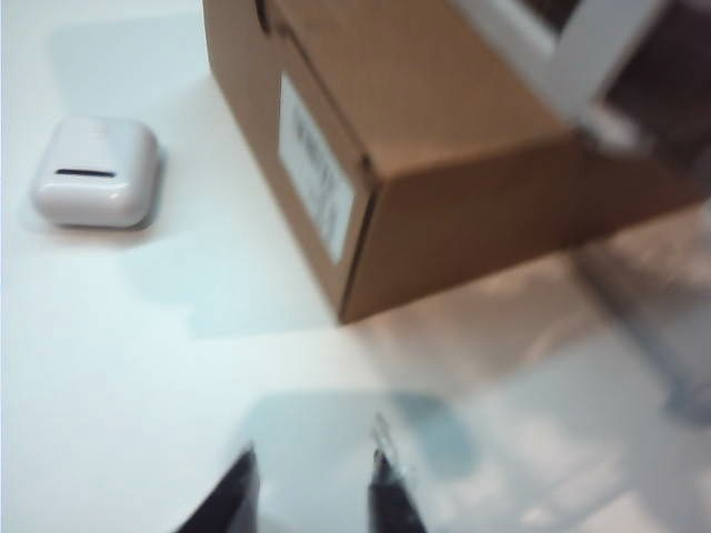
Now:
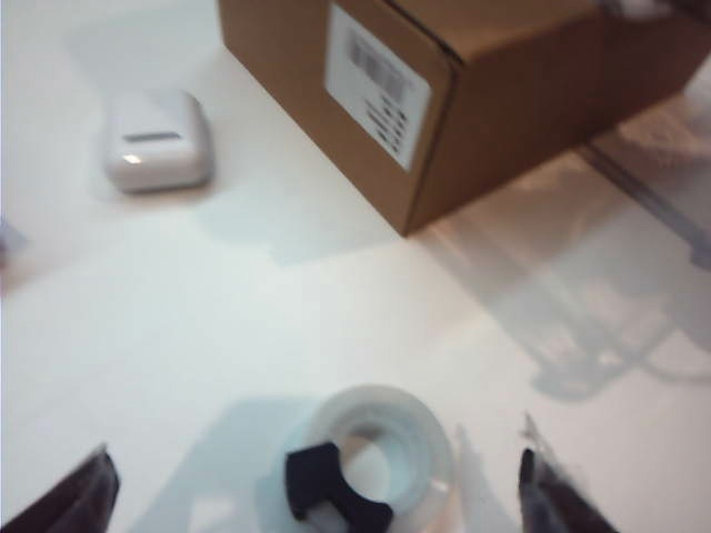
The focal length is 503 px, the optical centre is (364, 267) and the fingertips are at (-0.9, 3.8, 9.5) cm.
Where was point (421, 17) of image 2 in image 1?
[356, 119]
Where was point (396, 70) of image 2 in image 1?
[329, 164]
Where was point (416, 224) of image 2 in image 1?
[354, 315]
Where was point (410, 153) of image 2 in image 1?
[340, 249]
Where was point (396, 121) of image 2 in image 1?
[329, 212]
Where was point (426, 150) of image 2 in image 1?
[352, 250]
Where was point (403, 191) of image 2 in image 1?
[337, 282]
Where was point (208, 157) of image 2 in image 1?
[148, 200]
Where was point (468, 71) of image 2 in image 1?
[388, 189]
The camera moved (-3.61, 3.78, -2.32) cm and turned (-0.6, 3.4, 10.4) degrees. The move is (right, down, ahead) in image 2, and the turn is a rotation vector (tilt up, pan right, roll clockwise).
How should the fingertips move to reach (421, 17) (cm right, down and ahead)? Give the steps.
Match in image 1: (356, 119)
Lens distortion: small
Without the rotation = (356, 119) rotated by (0.6, -3.4, -10.4) degrees = (299, 119)
Shift in x = 299 - 421 = -122 px
Pixels from centre = 299 - 364 = -65 px
Depth = (focal length · move right - pixels from centre · move ahead) / shift = (503 · (-3.61) - (-65) · (-2.32)) / (-122) = (-1815.83 - 150.8) / (-122) = -1966.63 / (-122) = 16.1 cm
Right of the camera = (x - centre x) · depth / focal length = (421 - 364) · 16.1 / 503 = 1.8 cm
Down from the camera = (y - centre y) · depth / focal length = (17 - 267) · 16.1 / 503 = -8.0 cm
Offset = (right, down, depth) - fingertips = (1.8, -8.0, 16.1) - (-0.9, 3.8, 9.5) = (2.7, -11.8, 6.6) cm
Between the fingers? no
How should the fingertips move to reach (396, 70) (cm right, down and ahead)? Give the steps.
Match in image 1: (329, 164)
Lens distortion: small
Without the rotation = (329, 164) rotated by (0.6, -3.4, -10.4) degrees = (280, 169)
Shift in x = 280 - 396 = -116 px
Pixels from centre = 280 - 364 = -84 px
Depth = (focal length · move right - pixels from centre · move ahead) / shift = (503 · (-3.61) - (-84) · (-2.32)) / (-116) = (-1815.83 - 194.88) / (-116) = -2010.71 / (-116) = 17.3 cm
Right of the camera = (x - centre x) · depth / focal length = (396 - 364) · 17.3 / 503 = 1.1 cm
Down from the camera = (y - centre y) · depth / focal length = (70 - 267) · 17.3 / 503 = -6.8 cm
Offset = (right, down, depth) - fingertips = (1.1, -6.8, 17.3) - (-0.9, 3.8, 9.5) = (2.0, -10.6, 7.8) cm
Between the fingers? no
